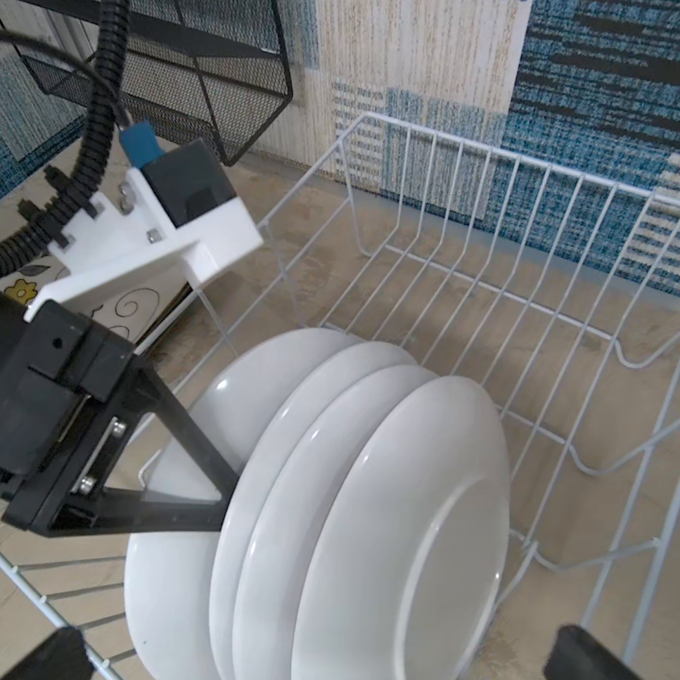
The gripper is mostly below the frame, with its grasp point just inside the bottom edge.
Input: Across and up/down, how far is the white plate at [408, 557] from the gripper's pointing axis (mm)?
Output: right: 41 millimeters; down: 69 millimeters
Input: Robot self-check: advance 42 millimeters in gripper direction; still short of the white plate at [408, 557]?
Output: yes
